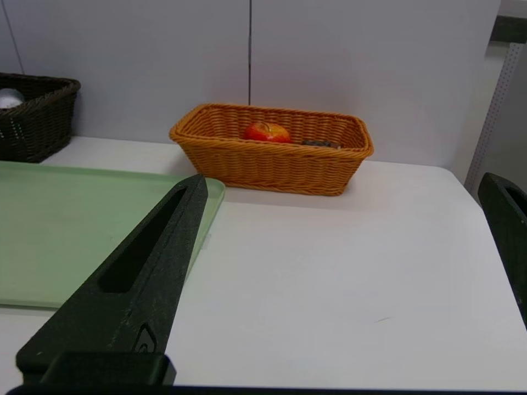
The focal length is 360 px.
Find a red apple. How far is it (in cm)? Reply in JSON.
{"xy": [262, 130], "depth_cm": 54.9}
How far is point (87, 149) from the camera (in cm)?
62.5
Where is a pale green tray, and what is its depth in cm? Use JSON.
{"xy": [48, 215], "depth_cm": 43.5}
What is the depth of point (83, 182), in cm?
51.4
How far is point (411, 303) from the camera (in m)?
0.361
